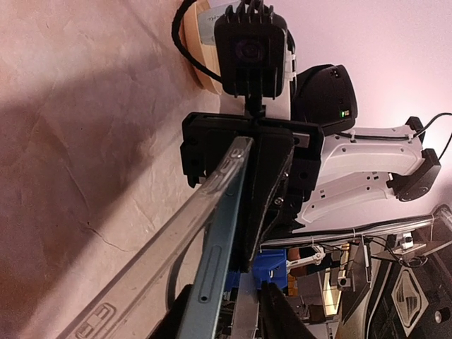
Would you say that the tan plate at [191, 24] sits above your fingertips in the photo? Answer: yes
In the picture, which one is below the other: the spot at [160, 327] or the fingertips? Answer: the spot at [160, 327]
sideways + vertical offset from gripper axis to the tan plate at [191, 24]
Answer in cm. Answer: left 5.2, up 13.7
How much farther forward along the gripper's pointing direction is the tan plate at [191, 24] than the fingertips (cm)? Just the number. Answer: 31.7
